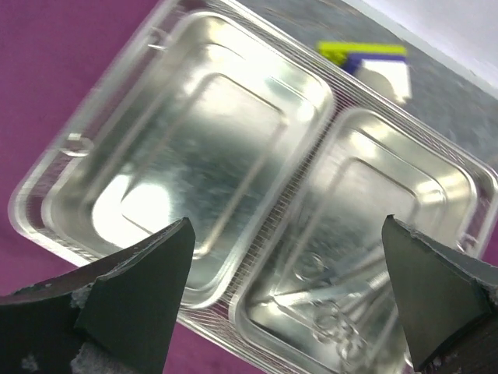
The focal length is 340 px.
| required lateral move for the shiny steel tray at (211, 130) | Left. |
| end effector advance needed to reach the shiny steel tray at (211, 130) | 17.6 cm. |
